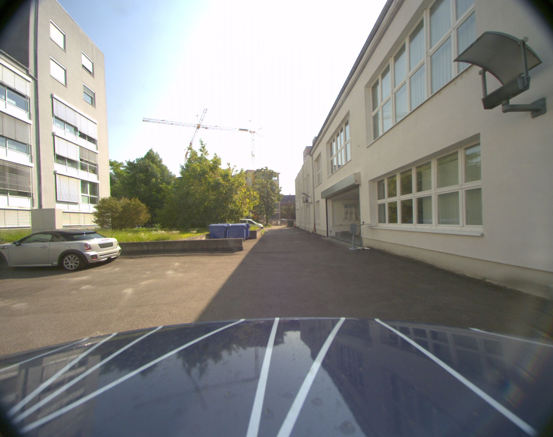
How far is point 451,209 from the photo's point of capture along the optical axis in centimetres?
542

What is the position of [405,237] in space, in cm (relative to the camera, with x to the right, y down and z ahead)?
(420, 54, 637)

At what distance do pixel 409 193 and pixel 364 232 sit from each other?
10.1 feet

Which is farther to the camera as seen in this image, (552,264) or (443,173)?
(443,173)

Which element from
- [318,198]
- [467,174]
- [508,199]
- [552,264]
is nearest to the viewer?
[552,264]

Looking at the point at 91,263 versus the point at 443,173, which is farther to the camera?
the point at 91,263

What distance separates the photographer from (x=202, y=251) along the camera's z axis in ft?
29.4

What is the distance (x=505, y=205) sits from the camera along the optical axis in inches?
142

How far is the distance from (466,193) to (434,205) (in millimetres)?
923

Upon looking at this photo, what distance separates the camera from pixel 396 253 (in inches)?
274

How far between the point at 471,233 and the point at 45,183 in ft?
81.0

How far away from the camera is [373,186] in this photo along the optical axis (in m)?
8.71

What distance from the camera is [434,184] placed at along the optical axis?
18.3 ft

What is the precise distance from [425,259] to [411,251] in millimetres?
605

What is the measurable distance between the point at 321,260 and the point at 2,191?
20.1 metres

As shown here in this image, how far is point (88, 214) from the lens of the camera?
18.4m

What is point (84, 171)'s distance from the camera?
18.9 meters

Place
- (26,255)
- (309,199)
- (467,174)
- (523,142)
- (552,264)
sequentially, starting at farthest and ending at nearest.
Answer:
(309,199), (26,255), (467,174), (523,142), (552,264)

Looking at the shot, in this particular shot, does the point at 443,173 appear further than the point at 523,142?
Yes

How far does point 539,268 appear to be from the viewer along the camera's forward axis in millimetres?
3160

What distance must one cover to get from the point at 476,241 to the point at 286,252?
6.48 m

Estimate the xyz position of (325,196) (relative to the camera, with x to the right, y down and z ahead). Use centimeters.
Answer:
(371, -184, 1496)

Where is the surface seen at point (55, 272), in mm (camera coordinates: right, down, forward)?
(-7893, 1839, 6897)
